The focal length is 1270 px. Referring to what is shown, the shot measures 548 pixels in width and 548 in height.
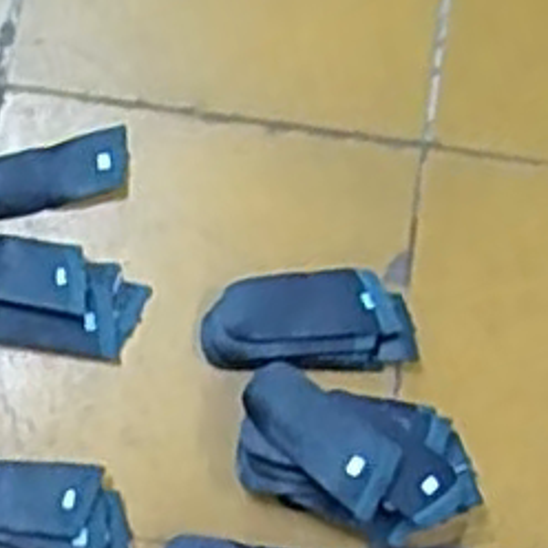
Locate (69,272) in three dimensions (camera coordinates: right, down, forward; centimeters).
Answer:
(-9.0, 0.0, 56.4)

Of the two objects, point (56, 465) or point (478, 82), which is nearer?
point (56, 465)

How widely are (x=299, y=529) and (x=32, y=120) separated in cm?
22.5

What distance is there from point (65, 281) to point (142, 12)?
138 millimetres

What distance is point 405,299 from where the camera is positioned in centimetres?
56.8

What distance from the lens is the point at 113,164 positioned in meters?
0.585

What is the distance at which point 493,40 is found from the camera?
612mm

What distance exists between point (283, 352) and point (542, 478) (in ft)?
0.407

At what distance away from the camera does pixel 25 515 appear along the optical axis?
1.728 feet

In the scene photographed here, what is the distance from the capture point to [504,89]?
0.603 meters

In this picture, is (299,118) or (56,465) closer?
(56,465)

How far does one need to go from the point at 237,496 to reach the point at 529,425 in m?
0.130

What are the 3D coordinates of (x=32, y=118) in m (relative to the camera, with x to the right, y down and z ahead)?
(-0.112, -0.071, 0.595)

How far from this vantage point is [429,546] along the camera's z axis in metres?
0.530

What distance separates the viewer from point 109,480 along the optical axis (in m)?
0.536

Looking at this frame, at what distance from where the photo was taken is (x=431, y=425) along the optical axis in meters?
0.534

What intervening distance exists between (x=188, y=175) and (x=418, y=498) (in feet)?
0.596

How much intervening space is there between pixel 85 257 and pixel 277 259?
8.6 centimetres

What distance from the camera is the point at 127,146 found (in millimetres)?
589

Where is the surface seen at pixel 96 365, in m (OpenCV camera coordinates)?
(-0.079, 0.040, 0.559)
